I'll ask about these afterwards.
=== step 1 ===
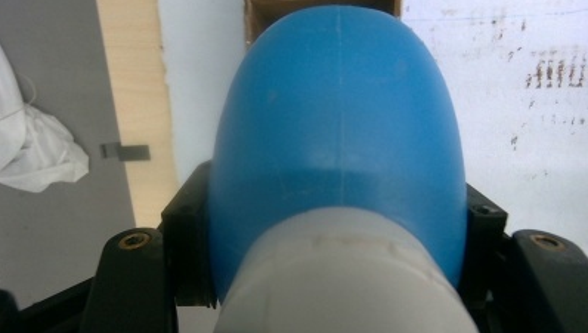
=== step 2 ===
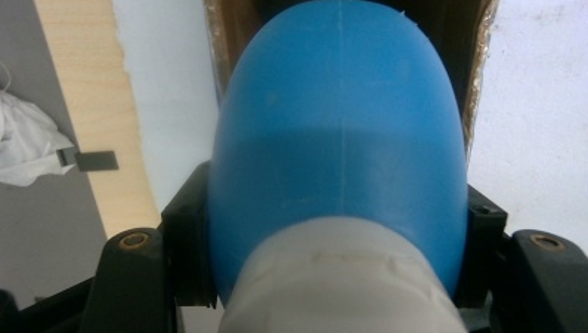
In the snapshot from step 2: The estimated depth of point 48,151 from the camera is 101.1 cm.
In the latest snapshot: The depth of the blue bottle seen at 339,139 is 6.5 cm.
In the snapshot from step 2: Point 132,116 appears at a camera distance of 31.3 cm.
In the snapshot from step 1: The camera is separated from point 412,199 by 6.8 cm.
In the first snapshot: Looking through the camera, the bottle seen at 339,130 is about 6.7 cm away.
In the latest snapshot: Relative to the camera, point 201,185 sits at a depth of 8.7 cm.
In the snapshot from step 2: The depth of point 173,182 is 32.3 cm.
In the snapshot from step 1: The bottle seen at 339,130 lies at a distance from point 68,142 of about 129.3 cm.
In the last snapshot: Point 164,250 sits 6.9 cm from the camera.
